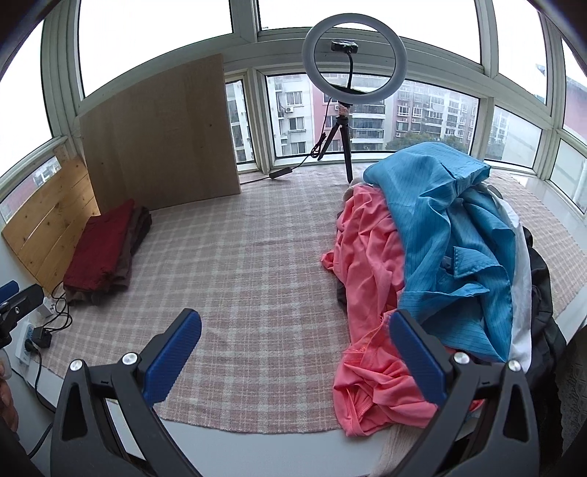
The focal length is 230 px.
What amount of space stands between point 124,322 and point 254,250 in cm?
28.4

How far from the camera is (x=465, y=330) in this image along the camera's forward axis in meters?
0.169

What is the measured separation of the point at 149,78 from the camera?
0.381 meters

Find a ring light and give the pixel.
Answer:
[354,62]

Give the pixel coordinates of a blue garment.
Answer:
(451, 235)

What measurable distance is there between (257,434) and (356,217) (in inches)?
11.94

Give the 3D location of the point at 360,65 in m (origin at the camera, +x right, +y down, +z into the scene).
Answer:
(0.175, -0.478, 0.438)

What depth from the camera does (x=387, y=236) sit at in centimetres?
26.5

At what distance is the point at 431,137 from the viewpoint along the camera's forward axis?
646 millimetres

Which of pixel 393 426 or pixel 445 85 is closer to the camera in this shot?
pixel 393 426

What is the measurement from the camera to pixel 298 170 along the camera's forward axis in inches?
25.74

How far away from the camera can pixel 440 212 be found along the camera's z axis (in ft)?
0.679

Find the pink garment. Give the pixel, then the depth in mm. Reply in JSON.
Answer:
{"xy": [371, 330], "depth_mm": 237}

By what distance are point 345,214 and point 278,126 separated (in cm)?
42.0

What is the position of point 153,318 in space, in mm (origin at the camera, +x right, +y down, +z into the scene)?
(-234, 122, 310)

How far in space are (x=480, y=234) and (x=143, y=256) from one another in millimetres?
617

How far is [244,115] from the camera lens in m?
0.561

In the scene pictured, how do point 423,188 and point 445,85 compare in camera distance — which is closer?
point 423,188

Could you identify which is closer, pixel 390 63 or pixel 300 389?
pixel 300 389

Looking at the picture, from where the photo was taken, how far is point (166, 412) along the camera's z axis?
0.197 meters
